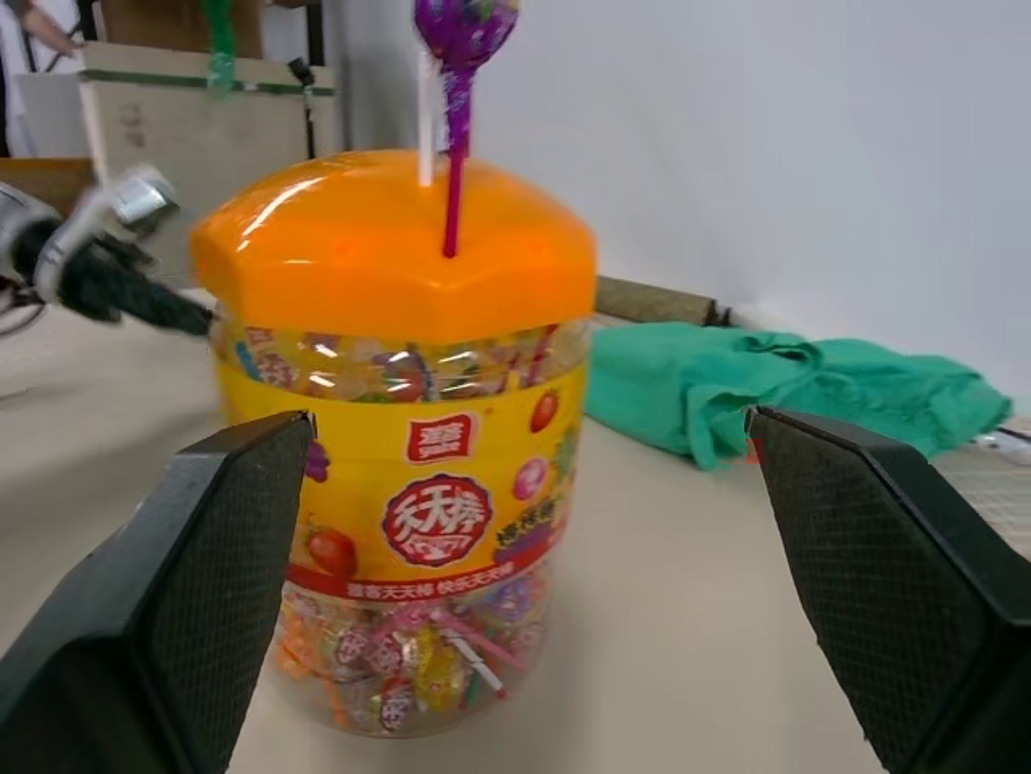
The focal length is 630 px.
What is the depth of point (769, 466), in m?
0.098
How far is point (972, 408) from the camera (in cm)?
43.7
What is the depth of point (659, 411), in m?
0.473
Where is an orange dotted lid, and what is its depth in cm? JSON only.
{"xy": [327, 249], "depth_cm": 16.3}
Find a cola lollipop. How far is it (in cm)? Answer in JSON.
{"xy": [463, 33], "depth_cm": 13.4}
